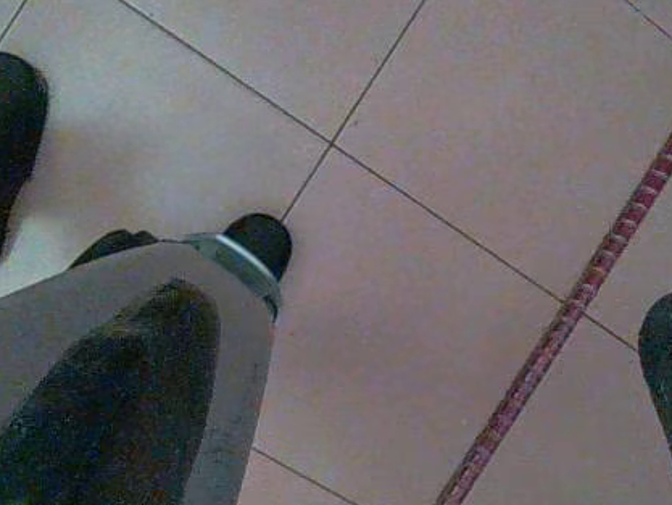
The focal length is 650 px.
Depth reading at the point at [448, 194]? In millimeters, please. A rough figure will do. Return JSON.

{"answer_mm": 649}

Let me know the depth of the red tile strip near [564, 318]. In millimeters, please. A rough figure will do. Return JSON.

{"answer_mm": 631}

how far away is the point at [352, 41] from the camera in this shot
In millimeters, please. A rough figure will do. Return JSON.

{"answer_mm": 626}

how far away is the point at [548, 236] from the camera in this shot
In millimeters, please. A rough figure will do. Return JSON.

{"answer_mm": 666}

Between the point at [350, 5] and the red tile strip near [564, 318], how far is it? In millimeters, please. A rough figure will do. Return JSON.

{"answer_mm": 367}

How far into the scene is the point at [647, 39], counting from the camera? In millimeters, please. A rough figure will do. Return JSON.

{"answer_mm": 653}

From this vantage point, how far off is the point at [464, 450]? In millimeters, please. A rough figure will do. Return JSON.

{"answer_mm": 687}

What distance is the point at [350, 5] from the camera at? In millimeters, please. A rough figure will do. Return JSON.

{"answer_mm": 622}

